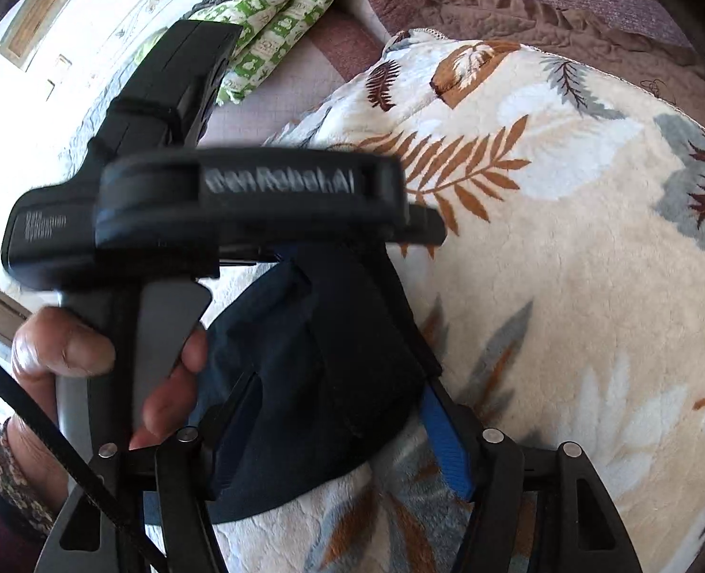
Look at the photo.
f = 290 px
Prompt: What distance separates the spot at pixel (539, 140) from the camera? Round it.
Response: 0.14 m, roughly.

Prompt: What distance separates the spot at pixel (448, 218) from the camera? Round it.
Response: 0.16 m, roughly.

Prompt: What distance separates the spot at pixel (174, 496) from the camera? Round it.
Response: 0.05 m, roughly.

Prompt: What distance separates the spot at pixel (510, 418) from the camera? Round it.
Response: 0.09 m, roughly.

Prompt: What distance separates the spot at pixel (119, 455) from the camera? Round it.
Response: 0.06 m, roughly.

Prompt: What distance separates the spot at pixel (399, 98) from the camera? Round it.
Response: 0.27 m, roughly.

